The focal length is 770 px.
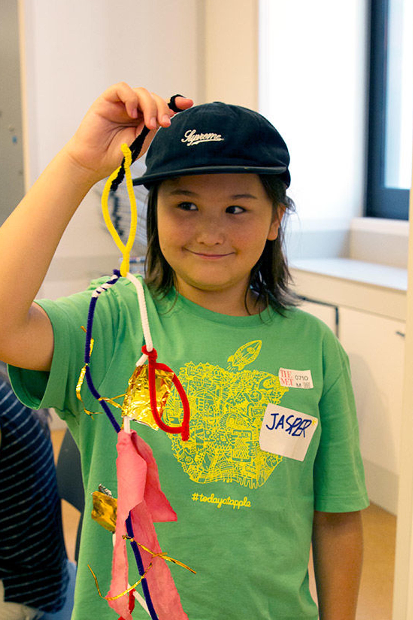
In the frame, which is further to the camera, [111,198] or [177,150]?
[111,198]

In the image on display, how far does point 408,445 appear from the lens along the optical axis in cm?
140

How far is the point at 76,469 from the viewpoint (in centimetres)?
166

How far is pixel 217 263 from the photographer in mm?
893

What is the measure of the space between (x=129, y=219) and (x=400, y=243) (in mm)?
1275

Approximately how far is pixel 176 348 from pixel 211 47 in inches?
136

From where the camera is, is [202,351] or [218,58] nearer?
[202,351]

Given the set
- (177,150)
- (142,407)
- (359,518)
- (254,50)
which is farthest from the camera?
(254,50)

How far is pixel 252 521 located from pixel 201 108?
1.61 ft

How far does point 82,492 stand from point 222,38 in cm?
296

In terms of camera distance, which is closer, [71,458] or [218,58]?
[71,458]

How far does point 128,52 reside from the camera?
400 cm

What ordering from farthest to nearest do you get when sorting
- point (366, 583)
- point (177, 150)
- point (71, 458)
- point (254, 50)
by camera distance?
point (254, 50) > point (366, 583) > point (71, 458) > point (177, 150)

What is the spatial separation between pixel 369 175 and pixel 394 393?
1.41 meters

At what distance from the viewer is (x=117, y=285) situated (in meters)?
1.00

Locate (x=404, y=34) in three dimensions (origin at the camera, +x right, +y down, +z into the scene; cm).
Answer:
(92, -128, 365)

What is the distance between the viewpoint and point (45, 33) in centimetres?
385

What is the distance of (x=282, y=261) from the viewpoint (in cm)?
106

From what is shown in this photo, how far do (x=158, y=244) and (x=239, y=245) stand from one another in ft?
0.52

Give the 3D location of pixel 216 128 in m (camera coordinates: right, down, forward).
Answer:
(0.01, -0.20, 0.86)

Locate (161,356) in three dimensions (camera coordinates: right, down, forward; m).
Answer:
(-0.06, 0.06, 0.94)

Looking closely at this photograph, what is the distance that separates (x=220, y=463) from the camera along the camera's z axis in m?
0.91

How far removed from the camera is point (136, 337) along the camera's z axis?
93 centimetres
